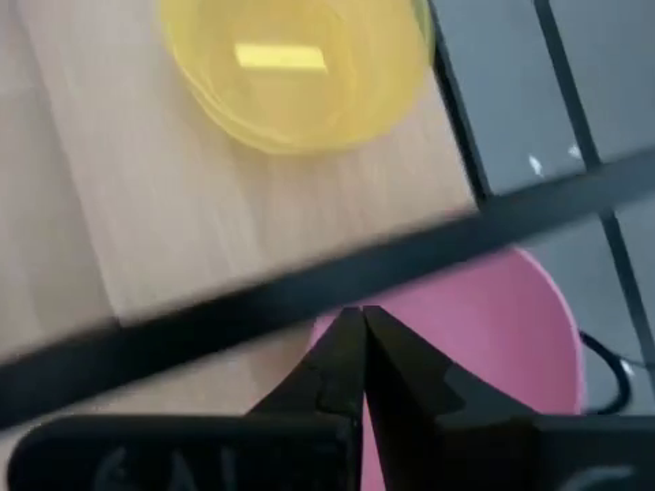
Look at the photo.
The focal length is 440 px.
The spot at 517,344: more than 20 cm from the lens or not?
yes
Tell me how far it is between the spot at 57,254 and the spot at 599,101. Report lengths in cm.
173.8 cm
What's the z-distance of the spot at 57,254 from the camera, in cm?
22.5 cm
